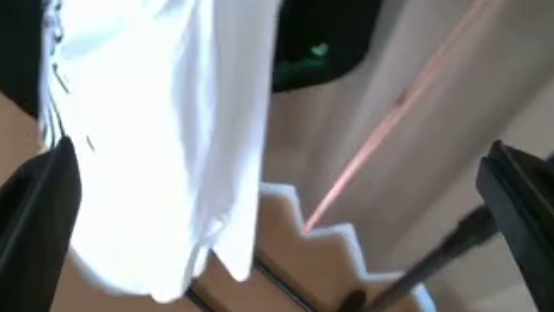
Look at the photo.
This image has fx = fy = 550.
The spot at (401, 147) sits 1026 millimeters from the camera.
In camera coordinates, the spot at (464, 164) has a depth of 893 millimeters.
Of the spot at (312, 302) and the spot at (542, 115), the one nearer the lens is the spot at (542, 115).
Ranking the spot at (290, 253) and the spot at (476, 113) by depth, the farther comes out as the spot at (290, 253).
